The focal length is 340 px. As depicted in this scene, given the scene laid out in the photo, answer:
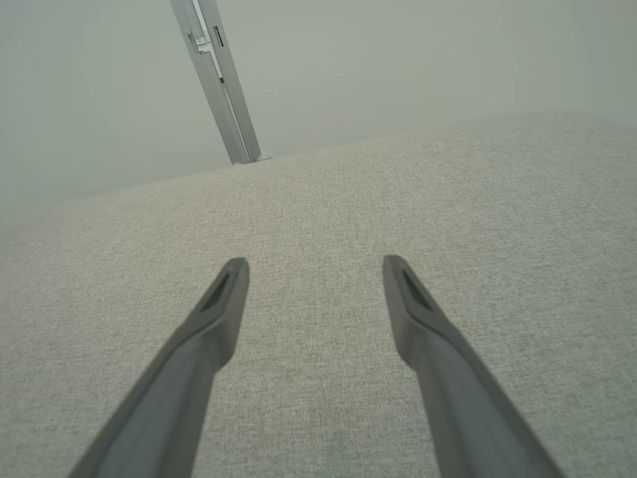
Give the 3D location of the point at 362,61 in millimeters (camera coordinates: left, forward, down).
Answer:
(-83, 648, -341)

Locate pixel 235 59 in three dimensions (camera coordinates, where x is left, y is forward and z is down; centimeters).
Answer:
(16.1, 64.1, -34.7)

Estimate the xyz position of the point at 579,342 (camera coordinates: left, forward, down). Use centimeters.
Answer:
(-13.6, 17.8, 5.4)

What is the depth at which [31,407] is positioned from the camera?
0.644 ft

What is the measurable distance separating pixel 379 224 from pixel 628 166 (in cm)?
22.3

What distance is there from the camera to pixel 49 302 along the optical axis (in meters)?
0.27

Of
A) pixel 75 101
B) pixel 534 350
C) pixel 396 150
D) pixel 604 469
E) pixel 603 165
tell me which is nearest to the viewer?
pixel 604 469

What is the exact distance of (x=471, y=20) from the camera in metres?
0.61

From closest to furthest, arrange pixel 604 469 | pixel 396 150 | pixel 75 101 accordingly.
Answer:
pixel 604 469 < pixel 396 150 < pixel 75 101

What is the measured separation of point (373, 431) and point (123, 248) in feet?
0.90

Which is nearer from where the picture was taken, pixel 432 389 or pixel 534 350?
pixel 432 389

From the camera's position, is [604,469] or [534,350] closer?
[604,469]

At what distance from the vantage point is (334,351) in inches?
7.59

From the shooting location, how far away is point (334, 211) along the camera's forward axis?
0.30m

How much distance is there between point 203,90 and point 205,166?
16.6cm

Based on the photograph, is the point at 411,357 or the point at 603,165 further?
the point at 603,165

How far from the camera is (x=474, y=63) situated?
65.3cm

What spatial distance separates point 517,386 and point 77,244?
1.293 ft

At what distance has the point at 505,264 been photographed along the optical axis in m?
0.22

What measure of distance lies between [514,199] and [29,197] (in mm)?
1022

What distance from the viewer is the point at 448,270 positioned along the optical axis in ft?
0.74

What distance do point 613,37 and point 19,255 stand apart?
1.00m

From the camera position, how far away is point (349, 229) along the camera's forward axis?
0.27 m
